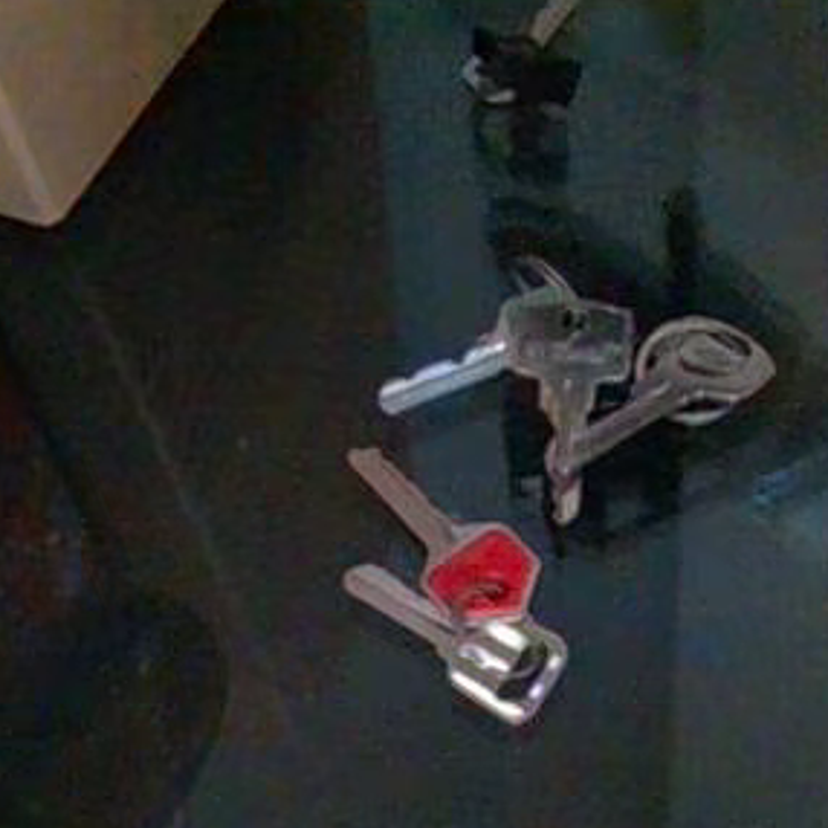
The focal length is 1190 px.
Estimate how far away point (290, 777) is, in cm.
21.6
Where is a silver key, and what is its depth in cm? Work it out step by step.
Pixel: (505, 667)
Endpoints: (351, 570), (552, 691)
Size in the image = √((552 − 351)² + (691 − 570)²) = 235 px
Actual size ≈ 4.6 cm
Depth = focal length × actual size / size in the image = 1190 × 4.6 / 235 = 23.3 cm
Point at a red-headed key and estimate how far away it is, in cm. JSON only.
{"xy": [482, 571], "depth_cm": 23.4}
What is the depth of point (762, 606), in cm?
23.4
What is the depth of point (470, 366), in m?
0.256
